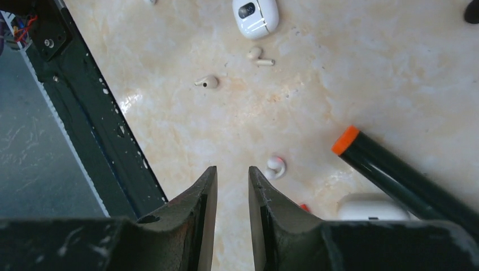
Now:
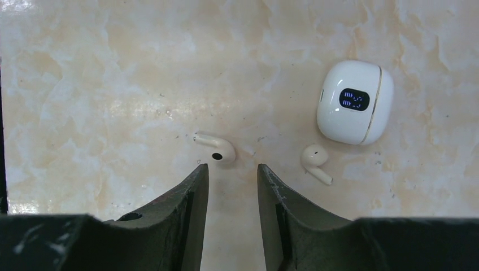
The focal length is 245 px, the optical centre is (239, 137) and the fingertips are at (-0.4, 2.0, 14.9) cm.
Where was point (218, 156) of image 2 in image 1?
[205, 84]
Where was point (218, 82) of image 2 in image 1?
[193, 51]
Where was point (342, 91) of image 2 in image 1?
[238, 11]
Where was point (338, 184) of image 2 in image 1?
[280, 62]
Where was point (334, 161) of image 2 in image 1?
[270, 50]
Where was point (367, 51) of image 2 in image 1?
out of view
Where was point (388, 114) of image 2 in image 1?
[272, 2]
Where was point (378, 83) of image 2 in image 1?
out of view
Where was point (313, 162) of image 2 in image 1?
[252, 58]
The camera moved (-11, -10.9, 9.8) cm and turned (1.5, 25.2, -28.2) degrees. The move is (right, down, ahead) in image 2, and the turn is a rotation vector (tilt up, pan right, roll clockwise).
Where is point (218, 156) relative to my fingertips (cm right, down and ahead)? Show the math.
Same point in image 1: (205, 84)
Lens distortion: small
With the camera's turn undone = (205, 84) rotated by (-1.5, -25.2, 28.2) degrees = (120, 43)
Parallax in y = 43 − 156 = -113 px
Pixels from centre = 43 − 137 = -94 px
Depth = (focal length × move down − pixels from centre × move ahead) / parallax = (245 × (-10.9) − (-94) × 9.8) / (-113) = (-2670.5 − (-921.2)) / (-113) = -1749.3 / (-113) = 15.5 cm
Right of the camera = (x − centre x) × depth / focal length = (218 − 239) × 15.5 / 245 = -1.3 cm
Down from the camera = (y − centre y) × depth / focal length = (156 − 137) × 15.5 / 245 = 1.2 cm
Offset = (right, down, depth) − fingertips = (-1.3, 1.2, 15.5) − (-0.4, 2.0, 14.9) = (-0.9, -0.8, 0.6) cm
Between the fingers? maybe
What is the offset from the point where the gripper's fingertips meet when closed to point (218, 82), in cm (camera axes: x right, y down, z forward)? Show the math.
Same point in image 1: (193, 51)
Lens distortion: small
With the camera's turn undone = (193, 51) rotated by (-1.5, -25.2, 28.2) degrees = (126, 4)
Parallax in x = 126 − 218 = -92 px
Pixels from centre = 126 − 239 = -113 px
Depth = (focal length × move right − pixels from centre × move ahead) / parallax = (245 × (-11) − (-113) × 9.8) / (-92) = (-2695 − (-1107.4)) / (-92) = -1587.6 / (-92) = 17.3 cm
Right of the camera = (x − centre x) × depth / focal length = (218 − 239) × 17.3 / 245 = -1.5 cm
Down from the camera = (y − centre y) × depth / focal length = (82 − 137) × 17.3 / 245 = -3.9 cm
Offset = (right, down, depth) − fingertips = (-1.5, -3.9, 17.3) − (-0.4, 2.0, 14.9) = (-1.1, -5.9, 2.4) cm
Between the fingers? no
